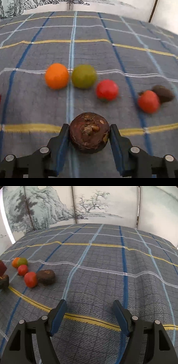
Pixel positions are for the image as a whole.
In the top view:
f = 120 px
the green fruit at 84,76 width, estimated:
4 cm
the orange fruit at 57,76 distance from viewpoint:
16 cm
